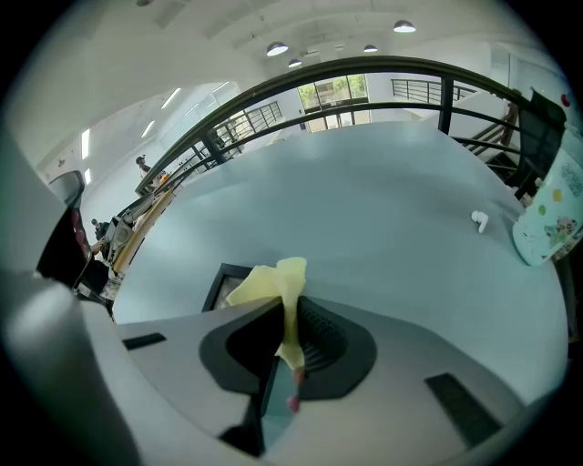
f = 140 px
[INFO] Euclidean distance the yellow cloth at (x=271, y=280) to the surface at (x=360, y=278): 4 inches
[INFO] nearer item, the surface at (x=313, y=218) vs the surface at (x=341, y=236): The surface at (x=341, y=236)
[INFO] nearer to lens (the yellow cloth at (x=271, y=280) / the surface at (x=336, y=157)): The yellow cloth at (x=271, y=280)
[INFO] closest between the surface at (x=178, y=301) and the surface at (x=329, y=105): The surface at (x=178, y=301)
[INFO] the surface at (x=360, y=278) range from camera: 5 inches
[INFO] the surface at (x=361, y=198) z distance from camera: 8 inches
